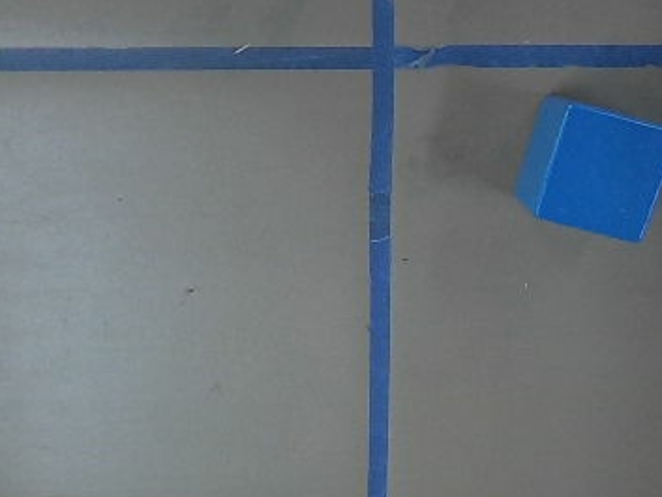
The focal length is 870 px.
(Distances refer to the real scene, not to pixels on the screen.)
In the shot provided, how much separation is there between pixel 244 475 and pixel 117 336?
0.321 ft

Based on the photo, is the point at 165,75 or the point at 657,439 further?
the point at 657,439

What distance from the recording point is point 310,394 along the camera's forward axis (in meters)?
0.44

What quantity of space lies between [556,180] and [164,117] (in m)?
0.18

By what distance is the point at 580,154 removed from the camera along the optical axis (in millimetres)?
359

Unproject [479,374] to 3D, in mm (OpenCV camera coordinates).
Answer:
(75, 63, 436)

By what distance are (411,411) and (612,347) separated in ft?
0.35

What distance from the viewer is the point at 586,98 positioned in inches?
15.88

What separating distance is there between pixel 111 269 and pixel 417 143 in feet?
0.52

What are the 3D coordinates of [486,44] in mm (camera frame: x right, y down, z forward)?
(70, -92, 399)

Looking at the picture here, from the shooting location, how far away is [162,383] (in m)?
0.44

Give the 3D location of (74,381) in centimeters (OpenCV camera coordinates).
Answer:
(-13.0, 6.7, 44.2)

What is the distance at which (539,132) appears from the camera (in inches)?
15.46

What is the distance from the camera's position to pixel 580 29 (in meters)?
0.40

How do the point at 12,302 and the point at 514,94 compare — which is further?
the point at 12,302

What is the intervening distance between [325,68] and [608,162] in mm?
133

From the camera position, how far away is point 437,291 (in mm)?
426

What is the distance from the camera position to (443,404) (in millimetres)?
440

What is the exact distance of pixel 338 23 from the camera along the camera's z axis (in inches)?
15.71
